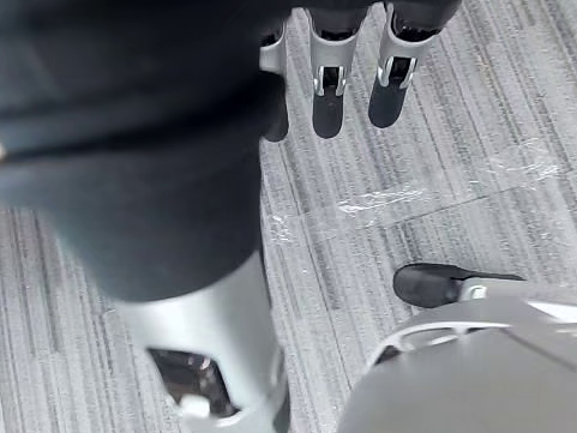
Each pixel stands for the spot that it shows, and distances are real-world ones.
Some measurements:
[INFO] the point at (504, 180) distance from the point at (314, 329): 375 millimeters.
[INFO] greater camera distance (the point at (504, 180), the point at (493, 432)): The point at (504, 180).
[INFO] farther of the point at (514, 238) and the point at (511, 416): The point at (514, 238).
[INFO] sensor-to-point at (545, 97) distance: 525 millimeters.
[INFO] the point at (545, 97) / the point at (493, 432) distance: 560 millimeters.
